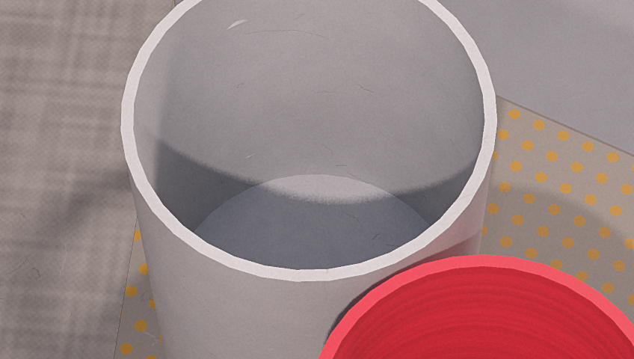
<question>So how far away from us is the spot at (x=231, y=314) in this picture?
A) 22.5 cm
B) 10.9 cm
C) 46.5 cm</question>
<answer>C</answer>
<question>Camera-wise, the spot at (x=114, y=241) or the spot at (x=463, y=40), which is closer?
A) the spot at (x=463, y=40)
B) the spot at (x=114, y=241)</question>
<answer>A</answer>
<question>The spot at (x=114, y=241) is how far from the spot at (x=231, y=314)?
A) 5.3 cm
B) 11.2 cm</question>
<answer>B</answer>
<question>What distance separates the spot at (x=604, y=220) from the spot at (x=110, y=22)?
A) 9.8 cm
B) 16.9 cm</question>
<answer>B</answer>
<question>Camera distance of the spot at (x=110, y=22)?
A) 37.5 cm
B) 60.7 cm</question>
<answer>B</answer>
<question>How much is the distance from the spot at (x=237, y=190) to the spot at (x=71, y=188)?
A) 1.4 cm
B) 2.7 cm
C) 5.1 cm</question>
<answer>C</answer>
